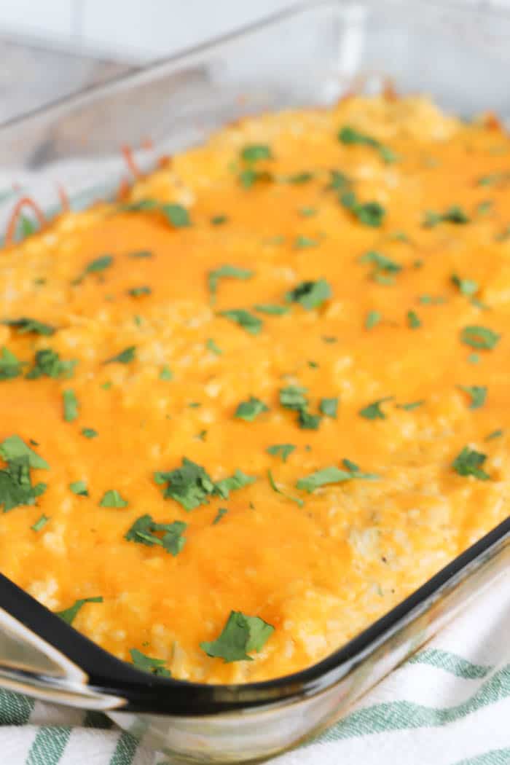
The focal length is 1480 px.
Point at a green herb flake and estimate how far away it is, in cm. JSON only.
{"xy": [240, 638], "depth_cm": 48.8}
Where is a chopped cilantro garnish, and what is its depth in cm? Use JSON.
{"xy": [334, 476], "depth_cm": 55.7}
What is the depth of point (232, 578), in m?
0.51
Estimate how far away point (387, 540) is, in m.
0.53
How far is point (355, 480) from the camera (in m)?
0.56
